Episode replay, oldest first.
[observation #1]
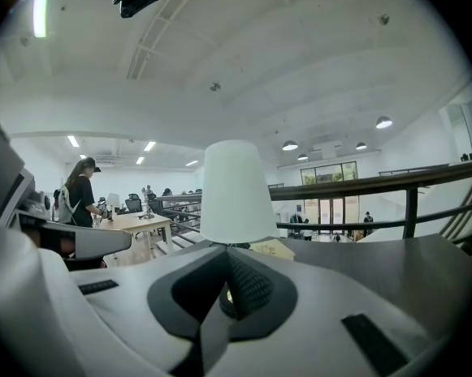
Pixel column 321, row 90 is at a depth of 2.36 metres.
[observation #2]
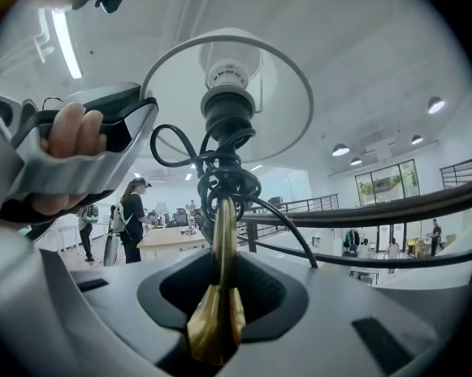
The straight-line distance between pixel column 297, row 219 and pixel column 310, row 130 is 3.91 metres.
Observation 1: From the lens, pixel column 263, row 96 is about 2.74 metres away.
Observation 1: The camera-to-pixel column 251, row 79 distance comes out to 2.15 metres.
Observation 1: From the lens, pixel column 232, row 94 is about 2.56 metres away.
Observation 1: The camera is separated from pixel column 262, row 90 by 2.51 metres.
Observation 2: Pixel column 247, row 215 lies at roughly 1.02 metres from the camera.
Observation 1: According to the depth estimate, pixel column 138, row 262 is 1.39 metres from the camera.
